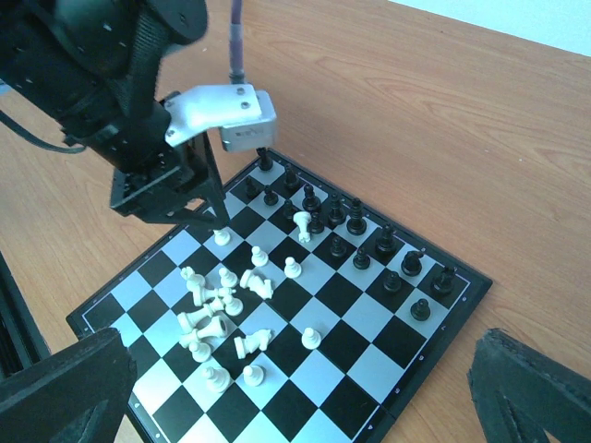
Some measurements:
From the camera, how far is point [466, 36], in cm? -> 53.6
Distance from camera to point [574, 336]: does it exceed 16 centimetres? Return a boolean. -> true
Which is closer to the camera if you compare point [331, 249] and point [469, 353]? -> point [469, 353]
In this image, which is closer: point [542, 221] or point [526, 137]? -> point [542, 221]
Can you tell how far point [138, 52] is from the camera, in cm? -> 18.2
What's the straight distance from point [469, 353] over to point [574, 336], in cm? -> 8.4
